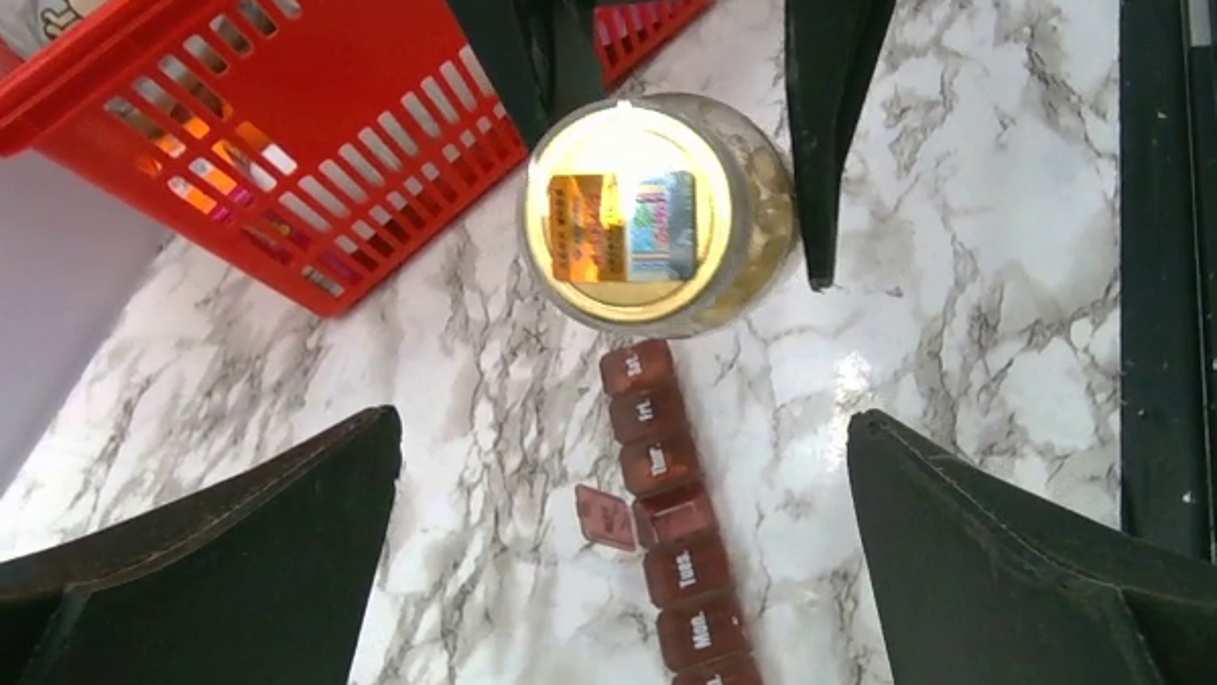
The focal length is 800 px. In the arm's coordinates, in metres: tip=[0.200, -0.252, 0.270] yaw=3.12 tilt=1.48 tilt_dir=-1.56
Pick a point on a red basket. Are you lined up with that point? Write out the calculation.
Red basket: at (309, 129)
Where the gripper would land if lowered straight down: (827, 683)
Error right in the picture ≈ -0.233 m
Error up in the picture ≈ 0.274 m
Picture right, in the arm's axes = (cos(yaw), sin(yaw)) = (cos(3.12), sin(3.12)) = (-1.000, 0.022)
Picture up, in the arm's axes = (-sin(yaw), cos(yaw)) = (-0.022, -1.000)
Move = error right × picture right + error up × picture up = -0.233 × (-1.000, 0.022) + 0.274 × (-0.022, -1.000) = (0.227, -0.279) m
Target = tip + move = (0.200, -0.252) + (0.227, -0.279) = (0.427, -0.531) m
Length of the move = √(0.227² + (-0.279)²) = 0.360 m
Lined up (within 0.02 m)? 0.360 ≥ 0.02, so no
